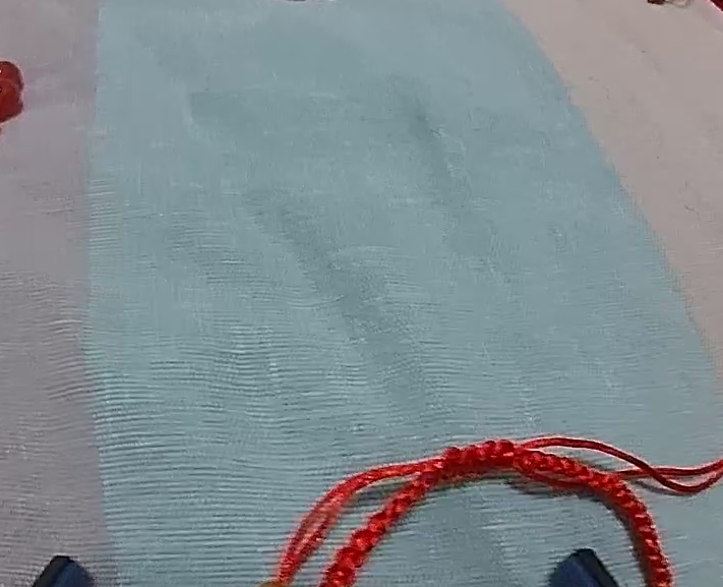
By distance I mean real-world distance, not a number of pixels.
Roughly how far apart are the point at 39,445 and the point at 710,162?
0.205 m

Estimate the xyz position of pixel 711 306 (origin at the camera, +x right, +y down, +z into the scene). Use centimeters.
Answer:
(9.1, 0.0, 14.5)

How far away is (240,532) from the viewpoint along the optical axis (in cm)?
10.5

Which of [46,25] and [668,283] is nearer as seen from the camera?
[668,283]

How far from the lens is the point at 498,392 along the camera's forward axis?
0.126 metres

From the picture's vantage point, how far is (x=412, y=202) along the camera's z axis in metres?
0.155

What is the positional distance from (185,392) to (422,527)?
0.054 meters

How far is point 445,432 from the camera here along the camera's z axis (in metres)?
0.120

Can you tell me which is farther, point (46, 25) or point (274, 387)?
point (46, 25)

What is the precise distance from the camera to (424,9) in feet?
0.696

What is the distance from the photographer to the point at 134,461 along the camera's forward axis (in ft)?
0.366

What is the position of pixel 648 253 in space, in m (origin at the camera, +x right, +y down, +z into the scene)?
(0.075, -0.013, 0.152)

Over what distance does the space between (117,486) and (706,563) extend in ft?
0.396

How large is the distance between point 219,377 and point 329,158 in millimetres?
68

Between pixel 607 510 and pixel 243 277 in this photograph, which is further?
pixel 243 277

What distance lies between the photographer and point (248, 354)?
12.7 cm

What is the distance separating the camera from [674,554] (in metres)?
0.107

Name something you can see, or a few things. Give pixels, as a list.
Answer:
- red braided cord bracelet (469, 577)
